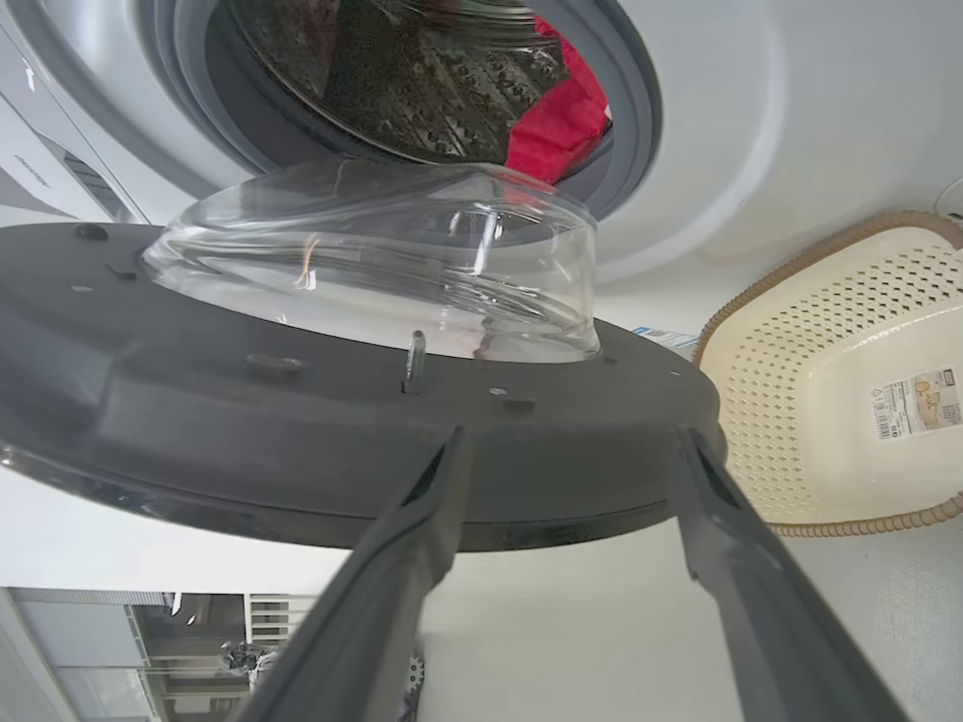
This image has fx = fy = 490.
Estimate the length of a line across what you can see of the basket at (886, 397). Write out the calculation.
Physical span: about 22.5 cm
Opposite edges: (835, 236), (927, 525)
Apparent span = sqrt((927 - 835)^2 + (525 - 236)^2) = 303 px
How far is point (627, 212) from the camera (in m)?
0.427
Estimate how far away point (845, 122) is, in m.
0.274
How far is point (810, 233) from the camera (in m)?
0.401
